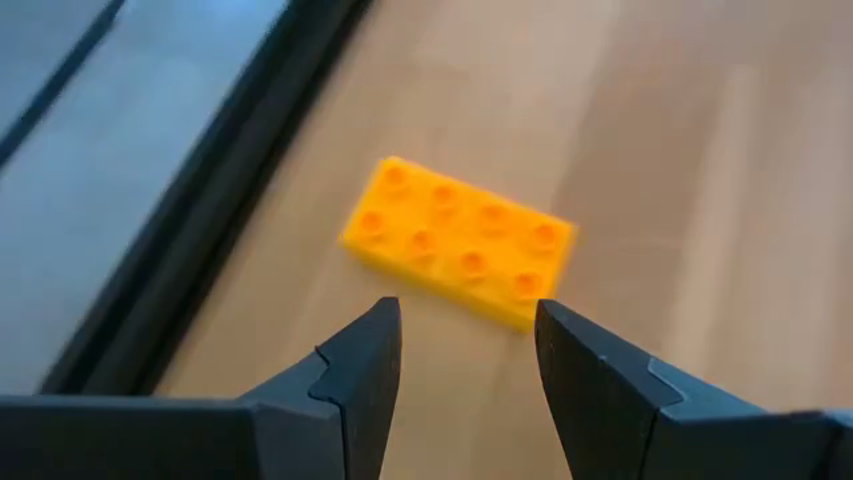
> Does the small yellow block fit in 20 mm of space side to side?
No.
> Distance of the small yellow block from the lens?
About 136 mm.
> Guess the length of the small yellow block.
Estimated 67 mm.
